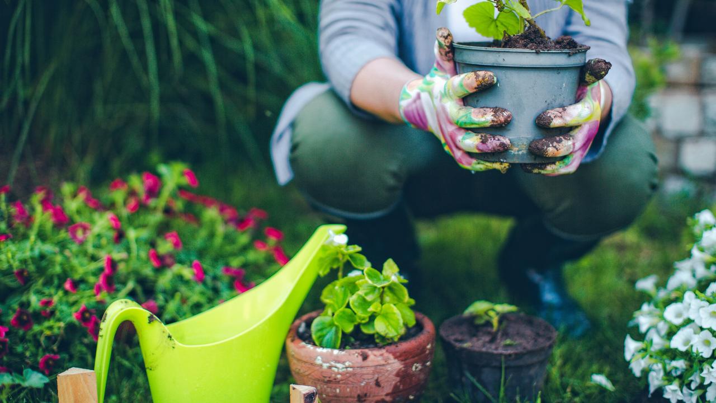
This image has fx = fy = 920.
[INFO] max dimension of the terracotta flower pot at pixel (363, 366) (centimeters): 16
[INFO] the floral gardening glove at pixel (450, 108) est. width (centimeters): 10
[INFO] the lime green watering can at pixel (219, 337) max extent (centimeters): 33
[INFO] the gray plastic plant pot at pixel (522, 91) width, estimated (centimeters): 12
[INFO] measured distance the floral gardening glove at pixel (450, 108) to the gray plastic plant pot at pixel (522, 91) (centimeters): 8
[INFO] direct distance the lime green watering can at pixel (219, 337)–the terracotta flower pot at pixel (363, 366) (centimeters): 18
